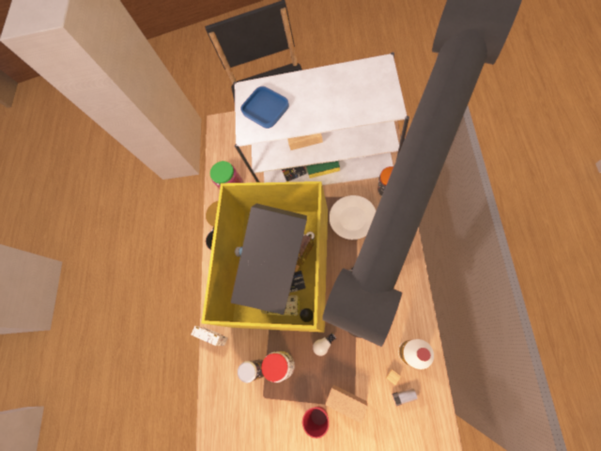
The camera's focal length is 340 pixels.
<question>The battery at (404,396) is how far from the camera (inches)?</question>
<answer>36.2 inches</answer>
<question>Estimate the distance between the camera and the point at (514,84). (in inches)</question>
<answer>89.7 inches</answer>
<question>Can you tell if the jar at (278,366) is more than 50 inches away from the camera?</question>
<answer>no</answer>
<question>Check if the tray at (265,107) is closer to camera than the plate at (351,217).</question>
<answer>yes</answer>
<question>If you measured straight from the point at (514,84) to the jar at (278,366) with a ruler, what would you get (inches)?</question>
<answer>94.9 inches</answer>
